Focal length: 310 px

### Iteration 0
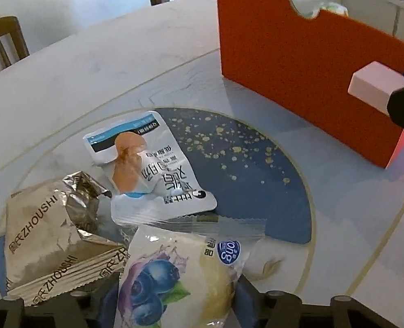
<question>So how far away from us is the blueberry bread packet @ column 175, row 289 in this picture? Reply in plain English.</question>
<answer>About 11.9 cm.</answer>
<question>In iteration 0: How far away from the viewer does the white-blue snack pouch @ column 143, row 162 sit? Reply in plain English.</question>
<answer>It's about 22.4 cm away.</answer>

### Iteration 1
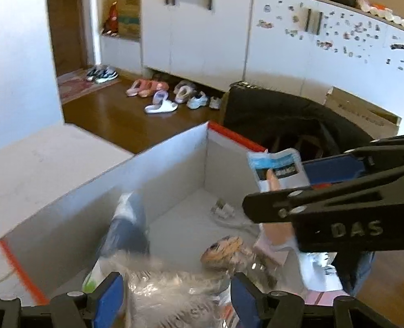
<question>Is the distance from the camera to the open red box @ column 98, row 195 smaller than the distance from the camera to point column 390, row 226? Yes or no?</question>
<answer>no</answer>
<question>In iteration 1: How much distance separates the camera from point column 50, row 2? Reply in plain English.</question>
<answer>That's 231.2 cm.</answer>

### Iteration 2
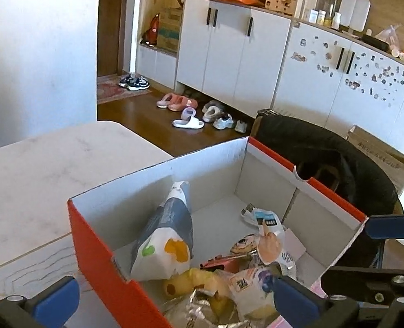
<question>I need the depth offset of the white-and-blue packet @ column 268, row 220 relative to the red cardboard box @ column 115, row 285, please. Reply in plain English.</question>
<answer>That's about 12.9 cm.</answer>
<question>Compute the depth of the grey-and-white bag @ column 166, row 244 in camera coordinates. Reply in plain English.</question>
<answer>Roughly 28.5 cm from the viewpoint.</answer>
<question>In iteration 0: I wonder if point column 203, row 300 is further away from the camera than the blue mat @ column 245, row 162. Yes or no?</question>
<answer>no</answer>
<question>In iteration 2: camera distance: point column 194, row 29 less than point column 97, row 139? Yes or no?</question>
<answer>no</answer>
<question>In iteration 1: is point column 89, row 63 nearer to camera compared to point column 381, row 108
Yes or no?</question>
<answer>no</answer>
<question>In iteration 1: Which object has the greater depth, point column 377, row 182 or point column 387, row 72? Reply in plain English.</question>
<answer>That's point column 387, row 72.</answer>
